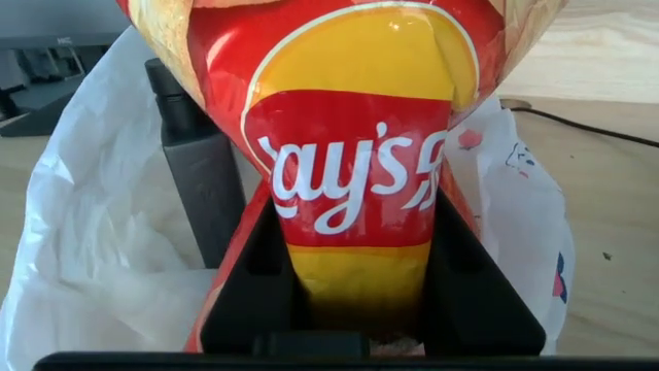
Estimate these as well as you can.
1. Tell me the distance from the viewpoint to the chips bag located at column 354, row 176.
67 mm
2. Who's farther from the camera here, the spot at pixel column 310, row 225 or the spot at pixel column 196, row 216?
The spot at pixel column 196, row 216
3. How far would I have to move to get from the dark bottle located at column 201, row 176 to the spot at pixel column 352, row 111 in a straight line?
147 mm
